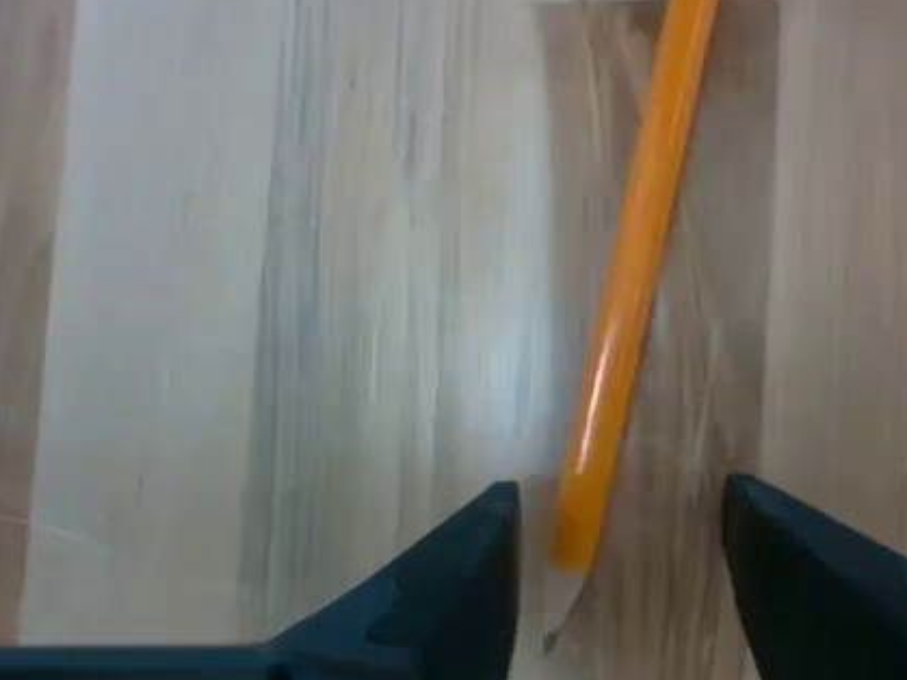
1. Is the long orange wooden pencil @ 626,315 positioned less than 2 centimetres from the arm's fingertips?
nope
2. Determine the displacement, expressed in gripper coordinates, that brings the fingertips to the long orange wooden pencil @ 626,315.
0.1 centimetres to the right, then 2.8 centimetres up, then 1.3 centimetres forward
